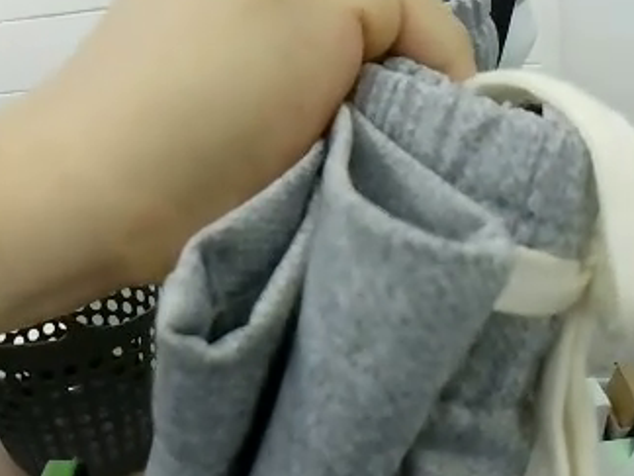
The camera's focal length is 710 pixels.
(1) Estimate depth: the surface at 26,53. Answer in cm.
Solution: 162.7 cm from the camera.
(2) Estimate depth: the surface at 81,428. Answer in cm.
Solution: 63.6 cm from the camera.
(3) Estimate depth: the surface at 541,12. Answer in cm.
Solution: 155.2 cm from the camera.
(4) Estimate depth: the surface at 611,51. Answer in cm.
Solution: 158.9 cm from the camera.
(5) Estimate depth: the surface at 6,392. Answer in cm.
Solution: 59.6 cm from the camera.
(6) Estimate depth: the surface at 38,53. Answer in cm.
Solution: 162.9 cm from the camera.
